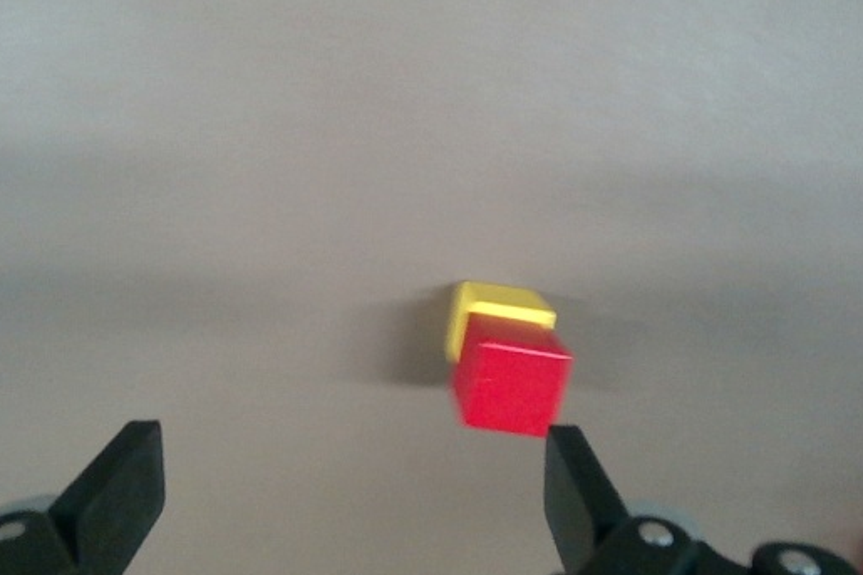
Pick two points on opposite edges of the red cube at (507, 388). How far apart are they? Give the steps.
Physical span ≈ 6.2 cm
Endpoints: (499, 430), (522, 322)
Span in the image = √((522 − 499)² + (430 − 322)²) = 110 px
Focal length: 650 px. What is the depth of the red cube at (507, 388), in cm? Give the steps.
Depth = focal length × physical span / span in the image = 650 × 6.2 / 110 = 36.6 cm
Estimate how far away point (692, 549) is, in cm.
10.2
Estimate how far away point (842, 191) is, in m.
0.43
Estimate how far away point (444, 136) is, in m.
0.42
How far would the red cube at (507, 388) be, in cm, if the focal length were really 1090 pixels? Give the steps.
Depth = focal length × physical span / span in the image = 1090 × 6.2 / 110 = 61.4 cm
